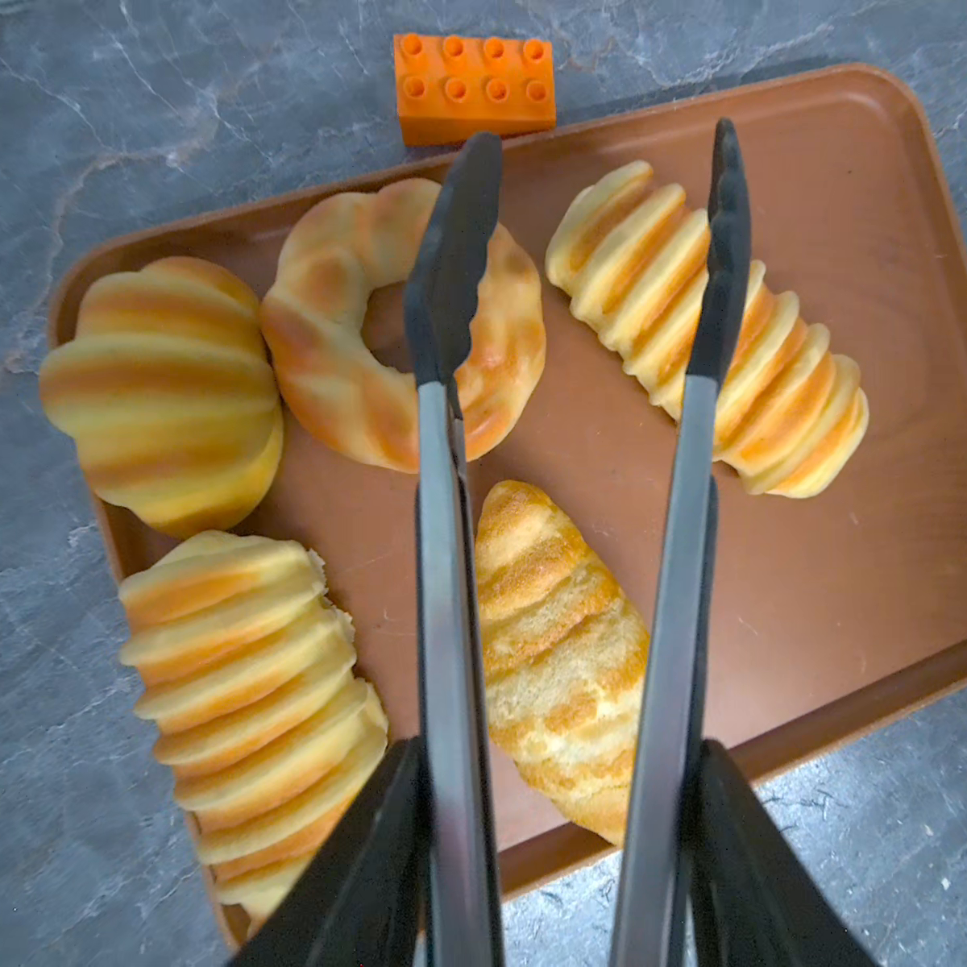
Would it be wrong to say the ridged roll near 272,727 is in the left half of the picture? no
Is it wrong to say that the ridged roll sits left of the croissant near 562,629 from the camera's point of view? no
If this photo were flipped left to right, which half would the part of the smooth brown tray near 885,586 appear in, left or right? left
